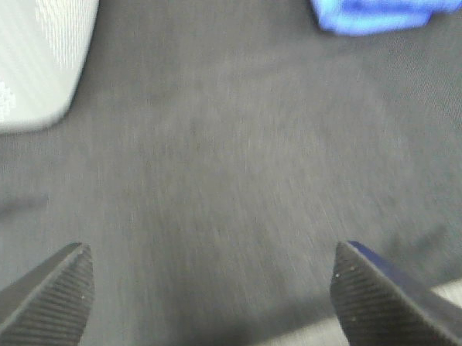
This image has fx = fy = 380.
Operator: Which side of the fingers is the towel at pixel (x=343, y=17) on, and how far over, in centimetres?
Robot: right 16.4
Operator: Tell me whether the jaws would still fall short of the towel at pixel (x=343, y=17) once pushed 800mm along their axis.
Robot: nope
